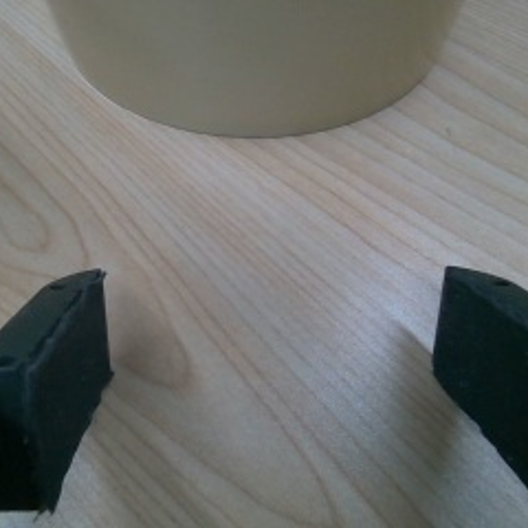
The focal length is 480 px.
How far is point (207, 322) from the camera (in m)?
0.109
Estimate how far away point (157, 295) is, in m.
0.112
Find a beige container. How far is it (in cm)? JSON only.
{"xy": [223, 67], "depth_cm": 11.8}
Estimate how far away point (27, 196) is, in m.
0.127
